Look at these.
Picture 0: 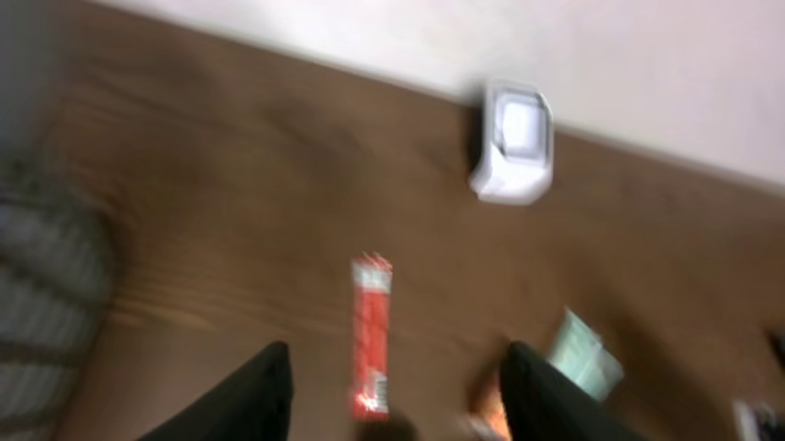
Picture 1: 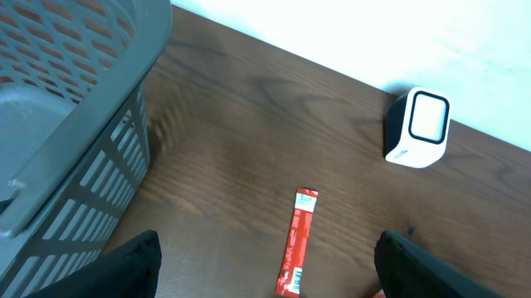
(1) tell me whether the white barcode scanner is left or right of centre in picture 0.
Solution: right
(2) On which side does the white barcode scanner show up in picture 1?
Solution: right
